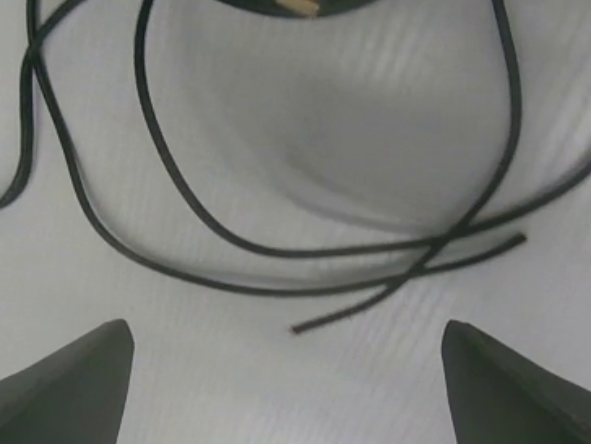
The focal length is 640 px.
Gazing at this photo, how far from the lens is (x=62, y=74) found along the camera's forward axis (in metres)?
0.228

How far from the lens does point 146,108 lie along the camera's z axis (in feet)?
0.719

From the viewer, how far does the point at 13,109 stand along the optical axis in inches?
9.25

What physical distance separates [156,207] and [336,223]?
67 millimetres

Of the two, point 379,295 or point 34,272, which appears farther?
point 34,272

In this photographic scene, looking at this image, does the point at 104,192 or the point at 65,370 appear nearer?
the point at 65,370

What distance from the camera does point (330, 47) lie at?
0.680ft

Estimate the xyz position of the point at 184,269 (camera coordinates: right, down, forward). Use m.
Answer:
(-0.042, 0.017, 0.237)

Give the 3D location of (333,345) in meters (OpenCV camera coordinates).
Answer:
(0.015, 0.045, 0.232)

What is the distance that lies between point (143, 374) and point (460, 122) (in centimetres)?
15.6

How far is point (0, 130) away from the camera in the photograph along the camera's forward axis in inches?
9.38

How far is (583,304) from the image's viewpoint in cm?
20.6

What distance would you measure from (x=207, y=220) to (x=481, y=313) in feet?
0.333

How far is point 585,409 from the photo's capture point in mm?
90

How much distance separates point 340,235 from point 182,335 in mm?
76

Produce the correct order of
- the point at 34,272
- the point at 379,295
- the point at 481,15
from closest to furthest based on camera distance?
the point at 481,15 → the point at 379,295 → the point at 34,272

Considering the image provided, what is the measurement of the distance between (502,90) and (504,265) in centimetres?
5.7

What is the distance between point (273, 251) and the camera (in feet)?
0.743

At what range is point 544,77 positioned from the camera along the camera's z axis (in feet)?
0.639

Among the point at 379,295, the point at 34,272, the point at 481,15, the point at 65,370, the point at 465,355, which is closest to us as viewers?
the point at 65,370

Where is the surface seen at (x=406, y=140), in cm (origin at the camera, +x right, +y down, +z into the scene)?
(3.7, -2.7, 20.9)
